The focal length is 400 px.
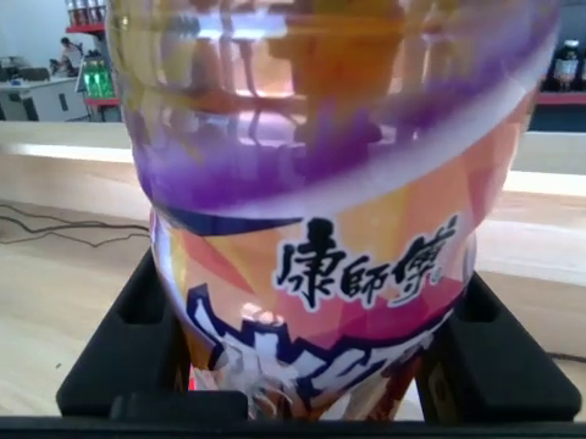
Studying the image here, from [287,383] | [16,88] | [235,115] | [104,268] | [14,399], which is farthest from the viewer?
[16,88]

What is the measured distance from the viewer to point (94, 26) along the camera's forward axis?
6.506 ft

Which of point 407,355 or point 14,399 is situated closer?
point 407,355

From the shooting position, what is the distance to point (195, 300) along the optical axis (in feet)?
0.23

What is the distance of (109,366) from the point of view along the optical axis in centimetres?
6.9

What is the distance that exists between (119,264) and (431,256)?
21.59 inches

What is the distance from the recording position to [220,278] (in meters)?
0.07

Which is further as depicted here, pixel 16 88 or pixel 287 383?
pixel 16 88

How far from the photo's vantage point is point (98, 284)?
0.50m

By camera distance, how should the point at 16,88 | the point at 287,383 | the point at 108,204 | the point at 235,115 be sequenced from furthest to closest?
the point at 16,88 > the point at 108,204 > the point at 287,383 > the point at 235,115

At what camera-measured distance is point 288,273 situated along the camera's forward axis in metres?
0.06

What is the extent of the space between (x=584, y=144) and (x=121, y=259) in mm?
562

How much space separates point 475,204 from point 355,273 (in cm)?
2.2

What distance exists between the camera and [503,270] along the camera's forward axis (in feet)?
1.59

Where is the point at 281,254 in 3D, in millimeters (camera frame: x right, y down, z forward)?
(-2, 5, 61)

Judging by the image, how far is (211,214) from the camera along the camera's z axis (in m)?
0.06

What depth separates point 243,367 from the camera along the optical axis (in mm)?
75

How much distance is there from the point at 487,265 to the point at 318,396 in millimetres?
471

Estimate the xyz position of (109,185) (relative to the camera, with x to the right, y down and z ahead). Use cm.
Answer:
(-31.4, -5.7, 66.0)

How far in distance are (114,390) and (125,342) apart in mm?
11

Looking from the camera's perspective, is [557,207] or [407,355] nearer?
[407,355]

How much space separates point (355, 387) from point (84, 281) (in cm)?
52.2

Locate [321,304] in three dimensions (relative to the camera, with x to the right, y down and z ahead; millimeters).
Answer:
(5, 14, 65)
